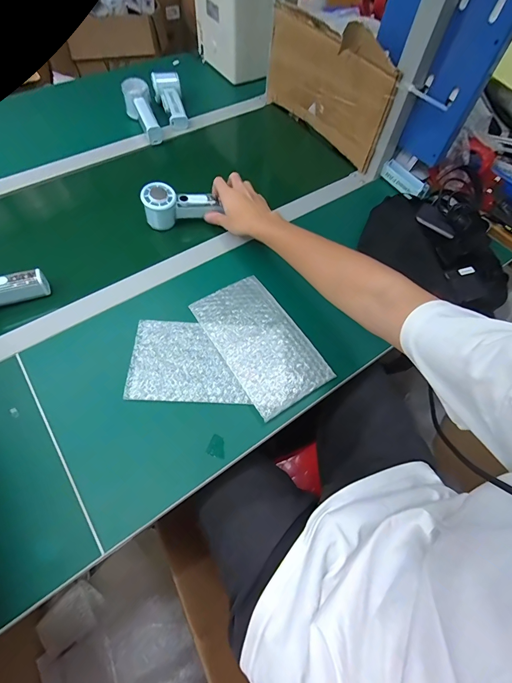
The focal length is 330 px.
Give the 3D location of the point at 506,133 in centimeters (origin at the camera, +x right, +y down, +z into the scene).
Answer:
(46.9, -39.0, 62.1)

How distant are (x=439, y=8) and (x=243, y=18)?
45.2 centimetres

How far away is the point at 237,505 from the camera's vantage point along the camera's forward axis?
1.428 ft

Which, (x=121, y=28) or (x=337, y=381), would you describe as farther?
(x=121, y=28)

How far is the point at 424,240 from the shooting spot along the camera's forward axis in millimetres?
555

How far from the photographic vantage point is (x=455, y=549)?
0.285 m

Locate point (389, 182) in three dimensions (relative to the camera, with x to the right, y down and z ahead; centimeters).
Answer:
(27.6, -32.8, 68.2)

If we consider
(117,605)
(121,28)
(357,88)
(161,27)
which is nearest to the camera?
(357,88)

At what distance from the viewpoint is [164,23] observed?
2005 millimetres

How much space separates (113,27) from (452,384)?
2357 mm

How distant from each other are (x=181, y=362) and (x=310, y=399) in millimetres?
189

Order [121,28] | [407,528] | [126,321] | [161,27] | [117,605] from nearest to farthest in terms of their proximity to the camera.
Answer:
[407,528] → [126,321] → [117,605] → [121,28] → [161,27]

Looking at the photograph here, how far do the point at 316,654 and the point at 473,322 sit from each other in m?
0.356

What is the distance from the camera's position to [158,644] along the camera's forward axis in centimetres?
81.7

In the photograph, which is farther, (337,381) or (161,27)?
(161,27)

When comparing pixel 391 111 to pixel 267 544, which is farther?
pixel 391 111

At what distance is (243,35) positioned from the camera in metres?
0.753

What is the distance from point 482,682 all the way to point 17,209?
36.52 inches

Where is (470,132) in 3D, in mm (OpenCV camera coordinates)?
(388, -376, 597)

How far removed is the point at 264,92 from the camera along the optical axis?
0.812 meters

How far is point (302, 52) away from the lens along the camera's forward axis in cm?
66.4

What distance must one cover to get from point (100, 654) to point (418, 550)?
0.890m

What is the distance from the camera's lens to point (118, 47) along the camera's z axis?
5.766 feet
